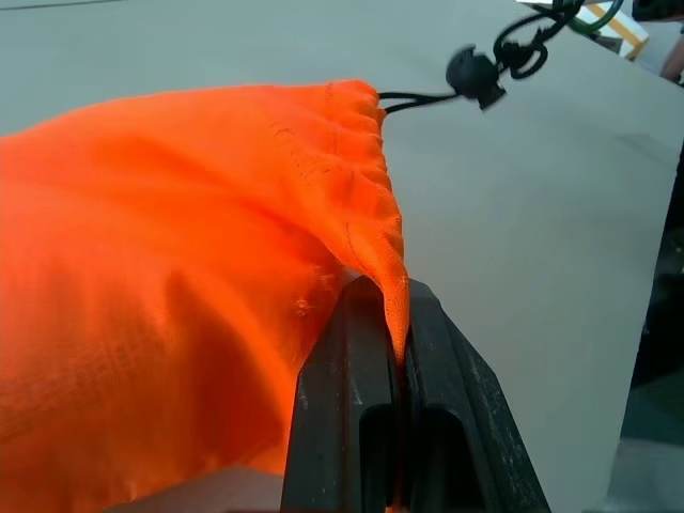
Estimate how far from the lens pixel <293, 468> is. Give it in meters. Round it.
Approximately 0.05 m.

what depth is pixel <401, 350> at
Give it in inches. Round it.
Approximately 3 in.

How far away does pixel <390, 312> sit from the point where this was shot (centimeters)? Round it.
Approximately 7 cm.

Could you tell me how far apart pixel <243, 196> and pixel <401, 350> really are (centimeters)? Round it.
Approximately 6 cm.

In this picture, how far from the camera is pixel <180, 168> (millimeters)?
Approximately 119 mm.

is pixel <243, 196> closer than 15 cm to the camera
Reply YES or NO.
YES.

